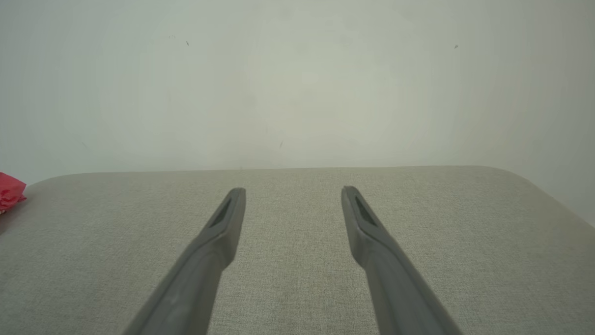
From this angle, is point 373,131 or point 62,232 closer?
point 62,232

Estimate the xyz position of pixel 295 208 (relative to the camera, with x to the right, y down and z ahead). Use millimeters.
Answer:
(-2, 58, 342)

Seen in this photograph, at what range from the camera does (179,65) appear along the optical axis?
0.586 metres

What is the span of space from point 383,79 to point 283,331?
0.523m

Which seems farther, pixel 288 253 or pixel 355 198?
pixel 288 253

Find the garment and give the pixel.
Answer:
[2, 194]

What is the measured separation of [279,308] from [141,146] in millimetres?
659

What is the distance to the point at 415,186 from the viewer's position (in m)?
0.379

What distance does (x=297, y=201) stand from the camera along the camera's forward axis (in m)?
0.358

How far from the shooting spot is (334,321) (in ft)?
0.647

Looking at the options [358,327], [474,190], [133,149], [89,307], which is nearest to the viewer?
[358,327]

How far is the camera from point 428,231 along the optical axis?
0.919 feet

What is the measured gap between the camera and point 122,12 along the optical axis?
21.91 inches

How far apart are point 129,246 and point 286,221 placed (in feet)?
0.656

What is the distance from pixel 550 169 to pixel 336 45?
0.607 meters

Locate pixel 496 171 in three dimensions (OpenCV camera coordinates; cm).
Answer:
(37.1, 0.7, 43.3)

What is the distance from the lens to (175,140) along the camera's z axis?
662 millimetres

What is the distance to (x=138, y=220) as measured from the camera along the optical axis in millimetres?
344
